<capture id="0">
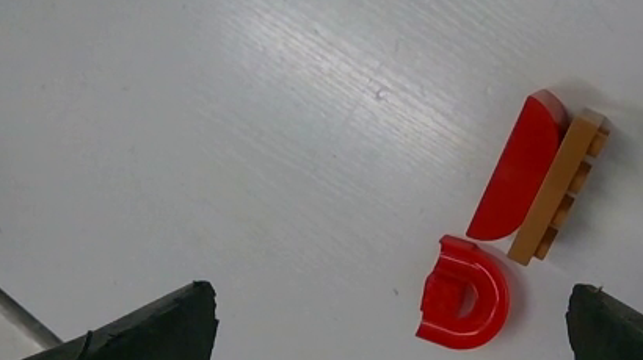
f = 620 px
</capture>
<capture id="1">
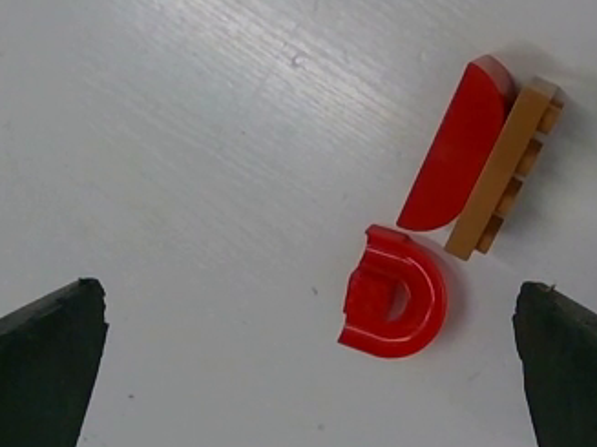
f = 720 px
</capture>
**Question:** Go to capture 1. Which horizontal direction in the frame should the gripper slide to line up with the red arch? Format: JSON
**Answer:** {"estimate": "right"}

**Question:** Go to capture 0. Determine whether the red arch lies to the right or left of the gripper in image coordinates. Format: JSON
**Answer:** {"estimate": "right"}

